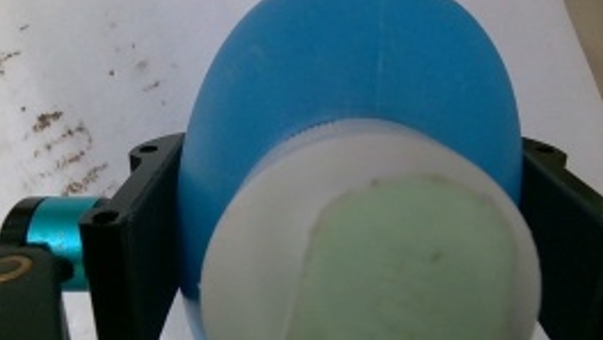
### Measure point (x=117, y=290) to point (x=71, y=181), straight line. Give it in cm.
~18.0 cm

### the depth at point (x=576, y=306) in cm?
~8.3 cm

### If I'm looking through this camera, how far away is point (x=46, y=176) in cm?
~23.6 cm

